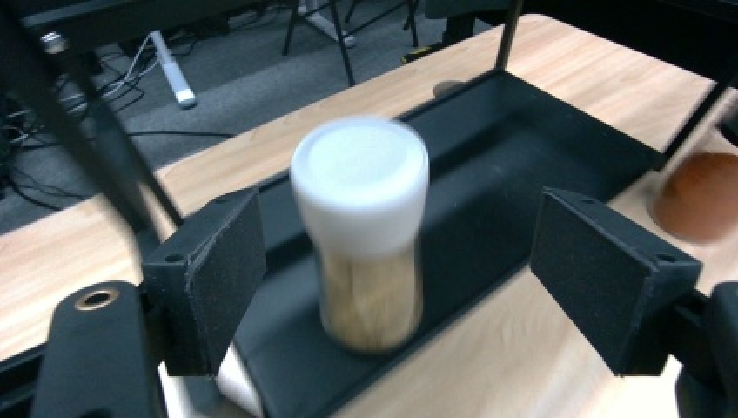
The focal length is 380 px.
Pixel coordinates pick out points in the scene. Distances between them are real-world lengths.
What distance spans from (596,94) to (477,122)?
160 millimetres

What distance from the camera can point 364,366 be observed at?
0.24 metres

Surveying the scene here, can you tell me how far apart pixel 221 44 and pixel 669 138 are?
2.48 metres

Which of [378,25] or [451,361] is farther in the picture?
[378,25]

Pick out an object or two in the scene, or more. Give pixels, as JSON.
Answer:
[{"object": "white-capped jar", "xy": [362, 235]}]

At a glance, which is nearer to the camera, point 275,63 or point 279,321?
point 279,321

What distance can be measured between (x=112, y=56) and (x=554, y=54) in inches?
101.44

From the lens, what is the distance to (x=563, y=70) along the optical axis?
47.8 centimetres

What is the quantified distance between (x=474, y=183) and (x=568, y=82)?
0.752 ft

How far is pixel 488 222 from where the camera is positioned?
31.4cm

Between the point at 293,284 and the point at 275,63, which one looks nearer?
the point at 293,284

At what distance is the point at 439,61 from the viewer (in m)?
0.50

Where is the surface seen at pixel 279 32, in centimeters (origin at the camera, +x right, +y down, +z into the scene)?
(-57.4, -113.1, 240.1)

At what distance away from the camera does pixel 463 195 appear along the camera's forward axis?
33.5cm

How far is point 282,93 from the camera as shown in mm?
1931

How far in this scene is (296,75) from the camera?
6.697ft

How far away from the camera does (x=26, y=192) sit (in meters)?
1.54

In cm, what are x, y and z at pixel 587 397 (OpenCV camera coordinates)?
(13.4, 11.5, 23.0)
